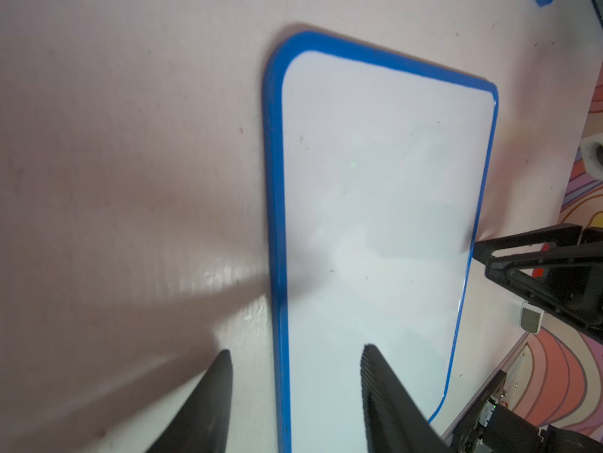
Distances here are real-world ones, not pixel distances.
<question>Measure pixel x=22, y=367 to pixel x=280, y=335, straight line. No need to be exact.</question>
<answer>8 cm</answer>
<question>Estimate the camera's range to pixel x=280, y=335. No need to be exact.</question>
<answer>12 cm</answer>
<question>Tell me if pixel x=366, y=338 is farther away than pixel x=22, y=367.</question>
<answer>Yes</answer>
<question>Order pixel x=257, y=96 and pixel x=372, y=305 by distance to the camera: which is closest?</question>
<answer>Pixel x=257, y=96</answer>
